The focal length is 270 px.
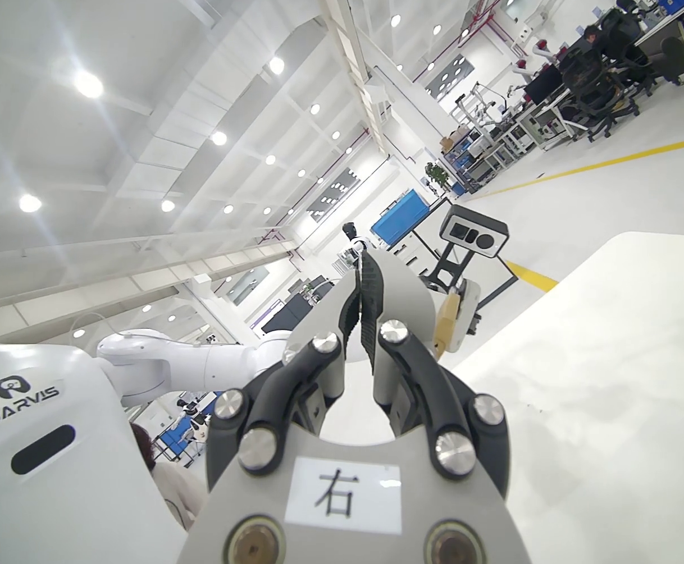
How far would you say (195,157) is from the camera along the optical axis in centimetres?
375.4

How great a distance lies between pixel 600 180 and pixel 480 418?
3.292m

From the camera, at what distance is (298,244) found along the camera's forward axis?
22.406 ft

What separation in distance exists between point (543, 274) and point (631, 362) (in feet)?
6.579

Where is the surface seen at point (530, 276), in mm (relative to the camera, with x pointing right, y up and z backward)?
(1476, 42, -2059)

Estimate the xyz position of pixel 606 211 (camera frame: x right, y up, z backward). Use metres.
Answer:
(1.968, 0.520, -1.859)

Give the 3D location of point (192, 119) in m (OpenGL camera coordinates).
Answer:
(-1.831, 1.988, -3.111)

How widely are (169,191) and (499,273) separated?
4468mm

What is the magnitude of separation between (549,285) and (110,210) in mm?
4924

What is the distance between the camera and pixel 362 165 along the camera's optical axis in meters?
6.413

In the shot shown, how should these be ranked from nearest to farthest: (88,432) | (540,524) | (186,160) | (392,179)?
(540,524), (88,432), (186,160), (392,179)

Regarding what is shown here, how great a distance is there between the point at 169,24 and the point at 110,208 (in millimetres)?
2349

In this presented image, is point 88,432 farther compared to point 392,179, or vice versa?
point 392,179

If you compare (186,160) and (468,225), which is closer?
(468,225)

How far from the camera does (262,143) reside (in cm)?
450.5

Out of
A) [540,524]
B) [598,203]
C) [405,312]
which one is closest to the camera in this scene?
[405,312]

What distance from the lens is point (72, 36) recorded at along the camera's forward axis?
181.8cm

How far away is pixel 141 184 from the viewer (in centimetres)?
334.8

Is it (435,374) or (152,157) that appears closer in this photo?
(435,374)

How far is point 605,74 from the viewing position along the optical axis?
2.585m

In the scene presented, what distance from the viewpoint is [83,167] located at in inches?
110.34

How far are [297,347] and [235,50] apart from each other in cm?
390.3

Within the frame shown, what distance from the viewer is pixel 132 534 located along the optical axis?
31.6 centimetres
